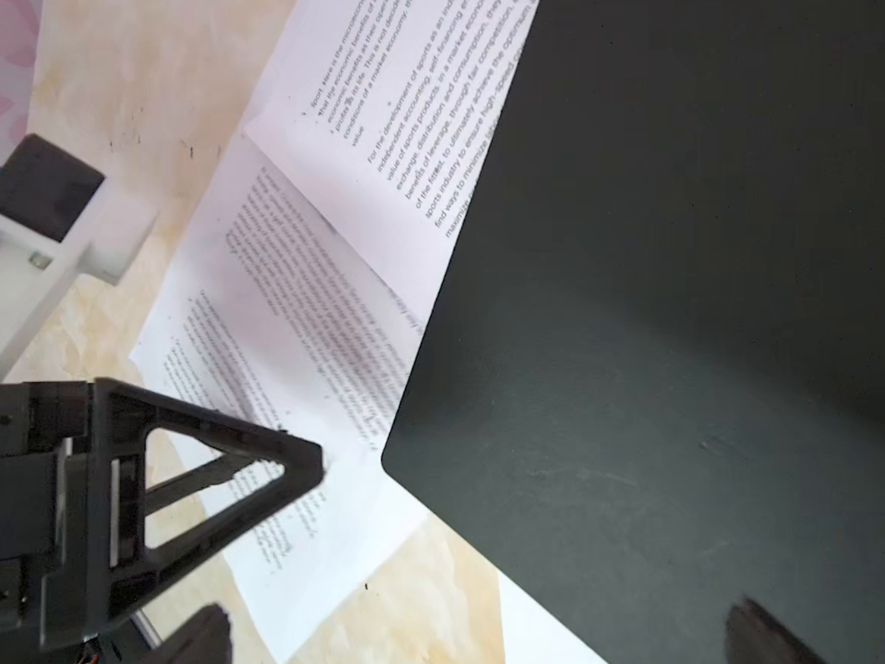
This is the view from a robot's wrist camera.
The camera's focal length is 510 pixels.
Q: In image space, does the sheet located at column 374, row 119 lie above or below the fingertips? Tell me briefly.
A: In the image, the sheet located at column 374, row 119 is above the fingertips.
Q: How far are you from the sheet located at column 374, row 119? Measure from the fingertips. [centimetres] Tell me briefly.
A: It measures 19 cm.
